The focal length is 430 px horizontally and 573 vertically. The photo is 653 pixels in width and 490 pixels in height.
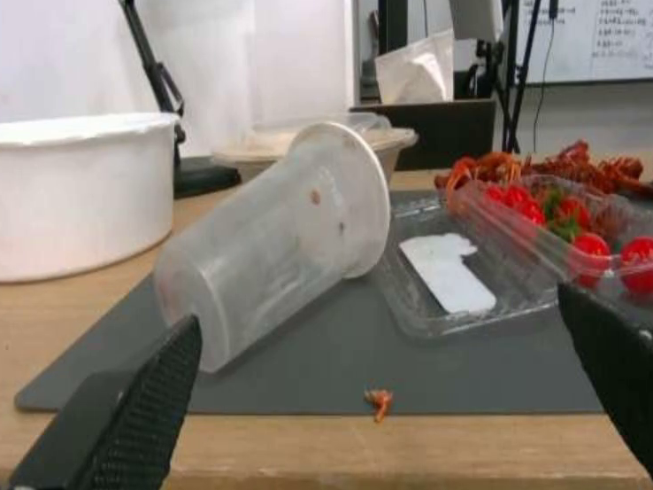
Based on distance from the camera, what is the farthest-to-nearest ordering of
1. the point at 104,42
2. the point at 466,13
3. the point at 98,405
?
the point at 466,13 → the point at 104,42 → the point at 98,405

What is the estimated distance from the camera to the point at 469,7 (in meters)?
1.351

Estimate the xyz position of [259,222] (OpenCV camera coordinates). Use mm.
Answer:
(-37, -9, 241)

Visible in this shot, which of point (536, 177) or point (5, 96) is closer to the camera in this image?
point (536, 177)

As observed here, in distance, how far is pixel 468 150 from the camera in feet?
2.247

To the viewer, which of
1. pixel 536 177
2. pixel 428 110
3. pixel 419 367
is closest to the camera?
pixel 419 367

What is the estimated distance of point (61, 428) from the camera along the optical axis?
0.076 metres

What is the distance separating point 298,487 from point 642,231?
29.6 cm

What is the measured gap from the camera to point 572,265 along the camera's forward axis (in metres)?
0.260

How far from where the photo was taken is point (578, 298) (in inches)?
4.18

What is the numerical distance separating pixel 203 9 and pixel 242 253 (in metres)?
0.642

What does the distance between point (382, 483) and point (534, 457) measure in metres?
0.061

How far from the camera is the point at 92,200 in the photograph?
14.41 inches

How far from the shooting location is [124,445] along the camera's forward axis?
0.257 feet

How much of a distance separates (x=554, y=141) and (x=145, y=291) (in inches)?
111.86

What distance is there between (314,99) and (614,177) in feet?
1.487

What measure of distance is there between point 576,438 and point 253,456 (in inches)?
5.23

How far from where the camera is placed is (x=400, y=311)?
264 mm

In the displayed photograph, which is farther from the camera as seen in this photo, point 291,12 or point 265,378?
point 291,12

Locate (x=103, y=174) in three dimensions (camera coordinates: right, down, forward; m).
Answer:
(-0.185, -0.044, 0.367)

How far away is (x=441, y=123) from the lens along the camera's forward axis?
0.674 metres

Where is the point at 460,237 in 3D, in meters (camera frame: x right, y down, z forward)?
(0.114, -0.004, 0.365)
